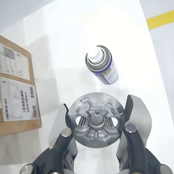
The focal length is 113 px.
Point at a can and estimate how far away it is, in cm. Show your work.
Position in the image: (102, 68)
Endpoints: (92, 73), (112, 59)
Span in pixels = sqrt((112 - 92)^2 + (73 - 59)^2) = 24 px
Actual span: about 4.0 cm
Distance = focal length * actual span / span in pixels = 113 * 4.0 / 24 = 18.8 cm
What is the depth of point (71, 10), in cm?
30.7
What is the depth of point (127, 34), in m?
0.260
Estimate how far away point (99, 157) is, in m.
0.270
